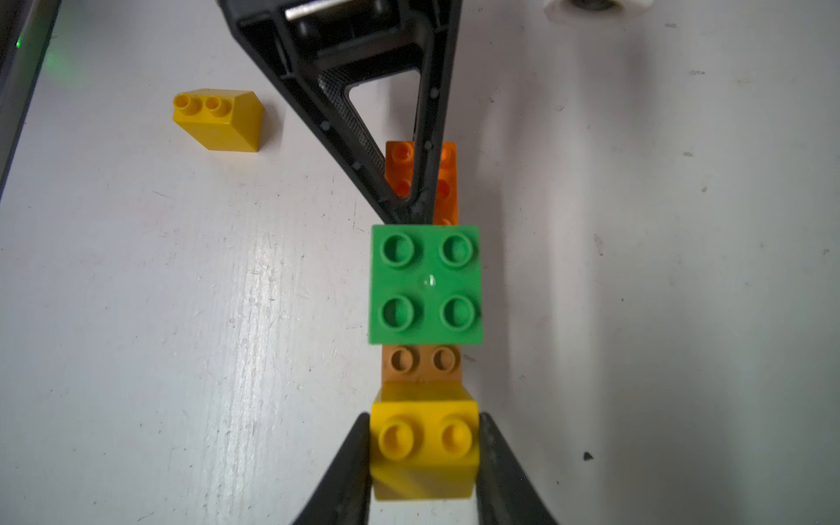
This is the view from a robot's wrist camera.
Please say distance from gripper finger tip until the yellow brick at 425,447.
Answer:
0.014m
